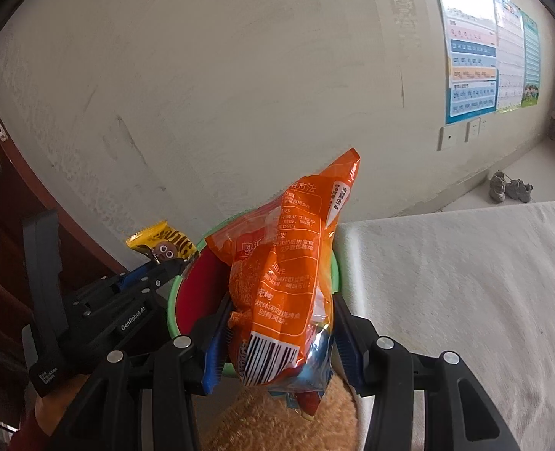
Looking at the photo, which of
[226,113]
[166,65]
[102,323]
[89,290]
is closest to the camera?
[102,323]

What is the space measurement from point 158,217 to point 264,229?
0.451 meters

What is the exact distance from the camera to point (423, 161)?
612 millimetres

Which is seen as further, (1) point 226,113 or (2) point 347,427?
(1) point 226,113

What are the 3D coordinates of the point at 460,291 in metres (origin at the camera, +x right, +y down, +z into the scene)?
(0.223, 0.077, 0.212)

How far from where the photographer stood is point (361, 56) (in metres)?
0.367

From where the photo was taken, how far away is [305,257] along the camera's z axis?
9.5 cm

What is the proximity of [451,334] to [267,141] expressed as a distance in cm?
44.4

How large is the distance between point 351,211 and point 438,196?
43.2 centimetres

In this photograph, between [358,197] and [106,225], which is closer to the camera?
[106,225]

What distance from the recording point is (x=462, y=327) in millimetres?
186

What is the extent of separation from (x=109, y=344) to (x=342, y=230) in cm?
30.1

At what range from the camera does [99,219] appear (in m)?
0.423

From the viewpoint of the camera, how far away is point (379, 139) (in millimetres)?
521

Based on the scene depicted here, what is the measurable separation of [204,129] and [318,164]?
0.870ft

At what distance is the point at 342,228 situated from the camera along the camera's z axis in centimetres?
32.6

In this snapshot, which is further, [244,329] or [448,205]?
[448,205]

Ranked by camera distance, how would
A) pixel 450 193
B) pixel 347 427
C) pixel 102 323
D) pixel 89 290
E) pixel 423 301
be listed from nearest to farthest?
1. pixel 102 323
2. pixel 347 427
3. pixel 89 290
4. pixel 423 301
5. pixel 450 193

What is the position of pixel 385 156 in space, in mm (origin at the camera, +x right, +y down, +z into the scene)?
(287, -188, 562)

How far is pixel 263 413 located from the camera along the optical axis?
13.7 cm

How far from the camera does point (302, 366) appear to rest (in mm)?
78

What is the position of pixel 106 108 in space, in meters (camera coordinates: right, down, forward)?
(-0.302, -0.213, 0.293)

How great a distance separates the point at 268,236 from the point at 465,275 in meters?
0.276
